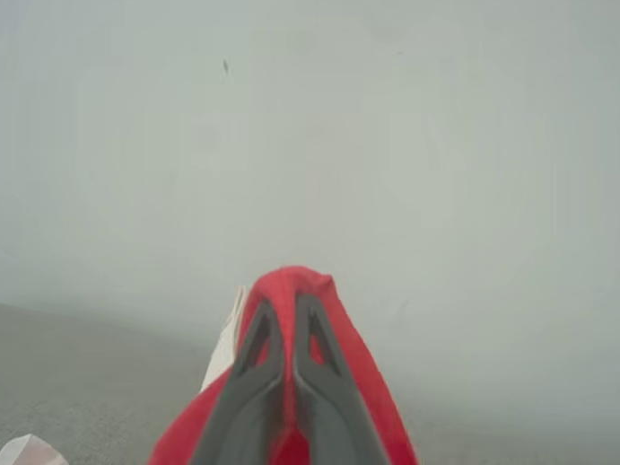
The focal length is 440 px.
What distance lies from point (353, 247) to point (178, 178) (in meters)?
0.21

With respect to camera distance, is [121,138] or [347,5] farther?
[121,138]

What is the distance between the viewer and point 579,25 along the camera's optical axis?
333 mm

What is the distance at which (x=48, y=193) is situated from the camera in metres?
0.58

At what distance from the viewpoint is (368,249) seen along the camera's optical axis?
440mm

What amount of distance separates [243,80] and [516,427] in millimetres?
443

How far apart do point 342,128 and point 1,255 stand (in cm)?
57.2

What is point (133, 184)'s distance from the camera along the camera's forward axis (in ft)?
1.73

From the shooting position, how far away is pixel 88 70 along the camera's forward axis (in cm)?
50.6

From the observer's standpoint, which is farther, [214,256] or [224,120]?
[214,256]

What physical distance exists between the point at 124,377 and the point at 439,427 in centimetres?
25.8

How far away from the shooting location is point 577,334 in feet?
1.27

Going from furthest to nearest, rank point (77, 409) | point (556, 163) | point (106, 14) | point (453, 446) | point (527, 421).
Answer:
point (106, 14) > point (527, 421) > point (556, 163) > point (77, 409) > point (453, 446)

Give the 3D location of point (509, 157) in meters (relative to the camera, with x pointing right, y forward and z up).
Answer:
(0.164, 0.372, 0.061)

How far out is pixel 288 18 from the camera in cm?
41.0

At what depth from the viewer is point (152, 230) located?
535mm

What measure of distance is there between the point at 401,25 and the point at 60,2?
0.37m

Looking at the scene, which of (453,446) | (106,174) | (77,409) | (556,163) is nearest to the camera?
(453,446)

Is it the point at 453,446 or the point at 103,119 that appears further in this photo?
the point at 103,119

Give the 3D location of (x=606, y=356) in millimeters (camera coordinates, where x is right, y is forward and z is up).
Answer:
(269, 382, -112)

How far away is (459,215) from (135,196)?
1.201 feet

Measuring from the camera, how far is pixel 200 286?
53.4 cm

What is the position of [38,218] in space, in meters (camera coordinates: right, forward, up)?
(-0.373, 0.607, 0.019)
